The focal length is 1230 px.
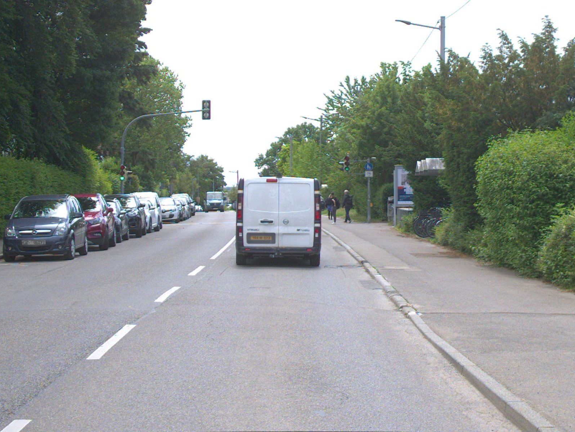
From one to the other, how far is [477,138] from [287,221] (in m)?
8.93

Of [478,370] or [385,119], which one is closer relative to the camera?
[478,370]

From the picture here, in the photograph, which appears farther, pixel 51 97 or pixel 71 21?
pixel 51 97

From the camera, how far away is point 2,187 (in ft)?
121

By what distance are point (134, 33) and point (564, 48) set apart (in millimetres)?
32585

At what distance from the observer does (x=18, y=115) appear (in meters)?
44.1

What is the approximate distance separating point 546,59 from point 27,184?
19097mm

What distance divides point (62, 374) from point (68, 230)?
19491mm

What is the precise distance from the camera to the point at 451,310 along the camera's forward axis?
16654 millimetres

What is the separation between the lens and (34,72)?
4953 cm

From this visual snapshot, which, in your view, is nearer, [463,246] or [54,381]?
[54,381]

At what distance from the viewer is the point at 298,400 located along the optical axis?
925cm

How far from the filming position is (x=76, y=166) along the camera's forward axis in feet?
174

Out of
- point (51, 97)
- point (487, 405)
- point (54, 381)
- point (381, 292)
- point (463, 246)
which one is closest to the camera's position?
point (487, 405)

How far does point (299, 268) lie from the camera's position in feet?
86.8

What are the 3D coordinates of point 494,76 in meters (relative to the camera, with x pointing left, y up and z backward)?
(-5.21, 3.48, -31.00)

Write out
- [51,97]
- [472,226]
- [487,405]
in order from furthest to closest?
[51,97] > [472,226] > [487,405]

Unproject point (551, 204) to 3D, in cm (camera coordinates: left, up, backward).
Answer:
(-493, 21, -2294)

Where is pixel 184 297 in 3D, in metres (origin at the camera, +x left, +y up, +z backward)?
(1.51, -1.20, -18.15)

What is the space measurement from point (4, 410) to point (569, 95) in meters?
23.3

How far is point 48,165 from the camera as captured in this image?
47.4 m

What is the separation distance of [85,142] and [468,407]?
46.0 metres

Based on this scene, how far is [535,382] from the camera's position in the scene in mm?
9842
